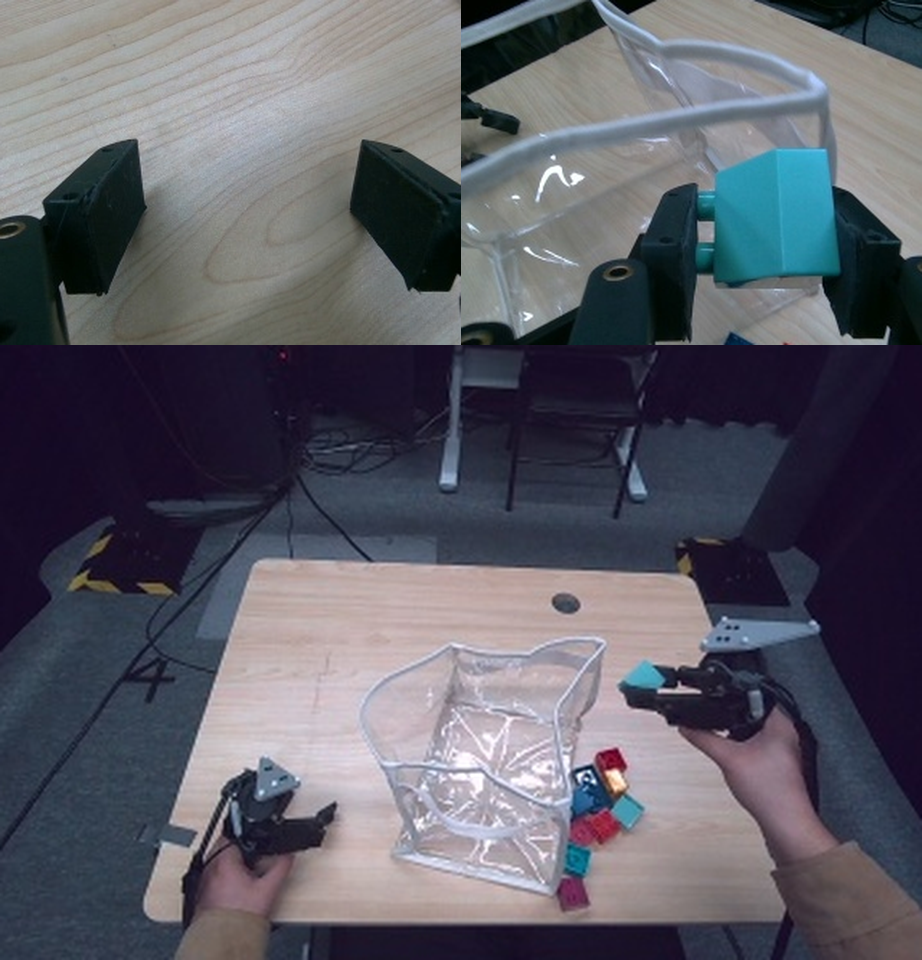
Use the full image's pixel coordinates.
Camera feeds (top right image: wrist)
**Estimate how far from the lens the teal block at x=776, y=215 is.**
3.4 inches

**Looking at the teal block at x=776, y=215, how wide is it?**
1.3 inches

